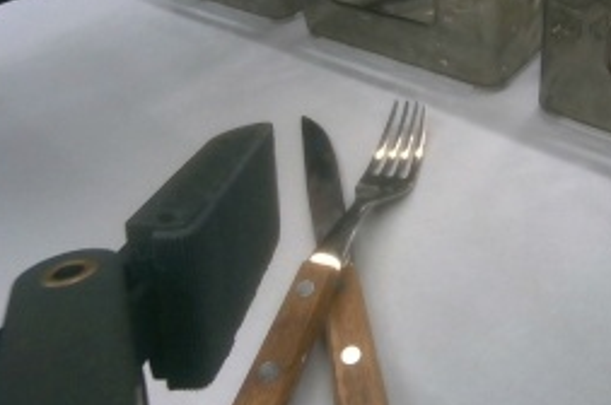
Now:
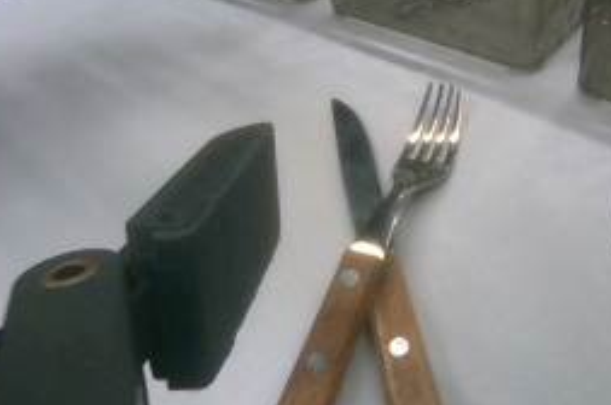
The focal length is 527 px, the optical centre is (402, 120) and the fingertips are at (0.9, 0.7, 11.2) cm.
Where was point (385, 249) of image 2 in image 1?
[342, 260]
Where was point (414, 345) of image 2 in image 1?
[366, 354]
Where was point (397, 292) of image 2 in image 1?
[352, 303]
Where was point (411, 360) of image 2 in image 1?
[362, 368]
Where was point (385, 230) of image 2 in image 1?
[344, 242]
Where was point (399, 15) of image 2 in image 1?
[370, 36]
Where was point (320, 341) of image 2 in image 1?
[272, 350]
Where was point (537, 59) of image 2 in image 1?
[501, 78]
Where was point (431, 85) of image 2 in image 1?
[396, 103]
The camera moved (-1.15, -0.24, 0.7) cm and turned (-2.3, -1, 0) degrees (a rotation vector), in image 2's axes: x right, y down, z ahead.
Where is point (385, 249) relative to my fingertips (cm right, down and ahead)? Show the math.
Same point in image 1: (342, 260)
Lens distortion: small
With the camera's turn undone = (342, 260) rotated by (2.3, 1, 0) degrees = (352, 237)
Shift in x = 352 - 385 = -33 px
Pixels from centre = 352 - 402 = -50 px
Depth = (focal length × move right - pixels from centre × move ahead) / shift = (527 × (-1.15) - (-50) × 0.7) / (-33) = (-606.05 - (-35)) / (-33) = -571.05 / (-33) = 17.3 cm
Right of the camera = (x - centre x) × depth / focal length = (385 - 402) × 17.3 / 527 = -0.6 cm
Down from the camera = (y - centre y) × depth / focal length = (249 - 120) × 17.3 / 527 = 4.2 cm
Offset = (right, down, depth) - fingertips = (-0.6, 4.2, 17.3) - (0.9, 0.7, 11.2) = (-1.5, 3.5, 6.1) cm
Between the fingers? no
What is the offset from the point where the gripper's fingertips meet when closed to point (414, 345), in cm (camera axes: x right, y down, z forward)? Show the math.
Same point in image 1: (366, 354)
Lens distortion: small
With the camera's turn undone = (366, 354) rotated by (2.3, 1, 0) degrees = (376, 329)
Shift in x = 376 - 414 = -38 px
Pixels from centre = 376 - 402 = -26 px
Depth = (focal length × move right - pixels from centre × move ahead) / shift = (527 × (-1.15) - (-26) × 0.7) / (-38) = (-606.05 - (-18.2)) / (-38) = -587.85 / (-38) = 15.5 cm
Right of the camera = (x - centre x) × depth / focal length = (414 - 402) × 15.5 / 527 = 0.4 cm
Down from the camera = (y - centre y) × depth / focal length = (345 - 120) × 15.5 / 527 = 6.6 cm
Offset = (right, down, depth) - fingertips = (0.4, 6.6, 15.5) - (0.9, 0.7, 11.2) = (-0.5, 5.9, 4.3) cm
Between the fingers? no
